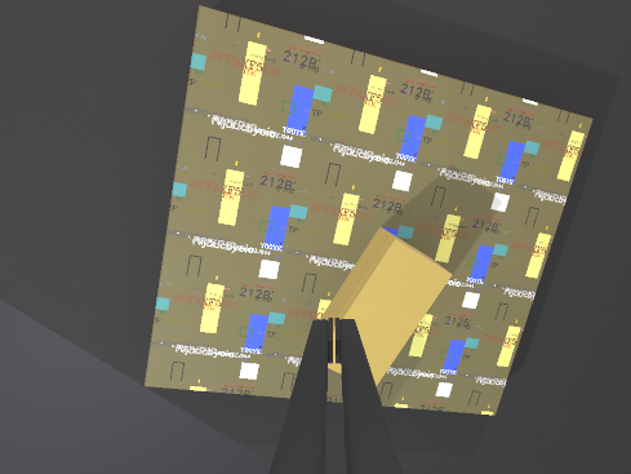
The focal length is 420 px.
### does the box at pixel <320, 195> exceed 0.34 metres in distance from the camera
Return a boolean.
false

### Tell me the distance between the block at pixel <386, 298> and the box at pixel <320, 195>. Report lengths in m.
0.068

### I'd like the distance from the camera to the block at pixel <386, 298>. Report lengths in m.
0.223

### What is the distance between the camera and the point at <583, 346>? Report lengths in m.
0.312

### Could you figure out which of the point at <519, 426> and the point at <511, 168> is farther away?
point at <519, 426>

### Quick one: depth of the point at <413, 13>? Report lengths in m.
0.239

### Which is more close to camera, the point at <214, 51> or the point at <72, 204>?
point at <214, 51>

